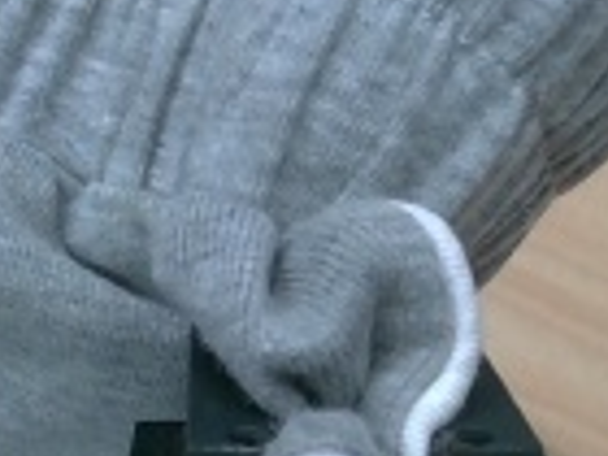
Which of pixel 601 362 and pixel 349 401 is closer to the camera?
pixel 349 401

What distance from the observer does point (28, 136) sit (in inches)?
3.89

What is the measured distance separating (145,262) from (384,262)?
0.078 feet

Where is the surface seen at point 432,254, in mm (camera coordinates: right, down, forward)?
(12, 3, 91)

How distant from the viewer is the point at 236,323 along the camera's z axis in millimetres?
89

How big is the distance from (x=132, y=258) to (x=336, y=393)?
0.025 metres

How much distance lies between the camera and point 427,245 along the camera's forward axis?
3.58 inches

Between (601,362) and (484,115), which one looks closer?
(484,115)

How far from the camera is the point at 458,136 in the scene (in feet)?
0.316

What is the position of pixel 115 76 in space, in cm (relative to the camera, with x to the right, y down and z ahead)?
(-2.0, -1.6, 10.1)

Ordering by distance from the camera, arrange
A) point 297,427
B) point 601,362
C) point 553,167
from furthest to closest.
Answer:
point 601,362 > point 553,167 > point 297,427

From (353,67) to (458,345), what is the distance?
0.095ft

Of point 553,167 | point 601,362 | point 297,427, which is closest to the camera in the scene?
point 297,427

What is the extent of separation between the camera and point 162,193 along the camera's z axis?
9.7 centimetres

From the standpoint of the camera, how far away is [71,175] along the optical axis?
0.325 feet

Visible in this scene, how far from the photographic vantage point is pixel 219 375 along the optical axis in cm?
9.0

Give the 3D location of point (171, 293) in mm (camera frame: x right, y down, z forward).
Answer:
(-13, 7, 93)

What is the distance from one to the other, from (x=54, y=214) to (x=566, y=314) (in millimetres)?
123

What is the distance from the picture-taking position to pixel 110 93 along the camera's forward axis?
0.101 meters

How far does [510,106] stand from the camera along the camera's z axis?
96 mm

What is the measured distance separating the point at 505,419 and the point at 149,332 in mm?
35
